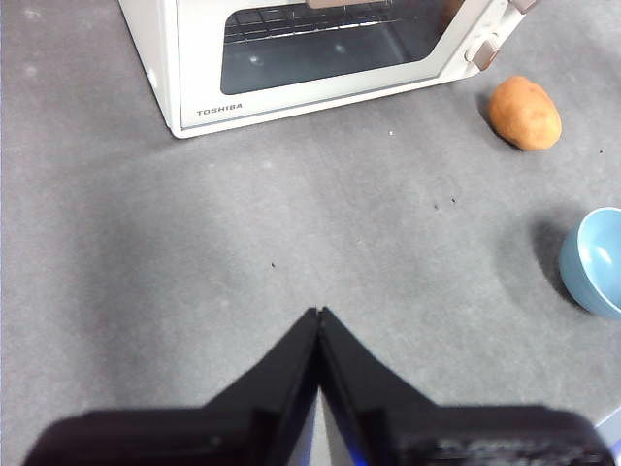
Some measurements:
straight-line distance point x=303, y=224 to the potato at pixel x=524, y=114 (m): 0.292
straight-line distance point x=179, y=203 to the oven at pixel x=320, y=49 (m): 0.232
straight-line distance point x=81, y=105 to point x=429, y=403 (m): 0.443
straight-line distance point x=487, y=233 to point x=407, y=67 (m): 0.197
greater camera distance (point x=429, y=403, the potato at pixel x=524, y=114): potato at pixel x=524, y=114
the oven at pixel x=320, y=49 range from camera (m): 0.485
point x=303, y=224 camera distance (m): 0.426
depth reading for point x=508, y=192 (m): 0.510
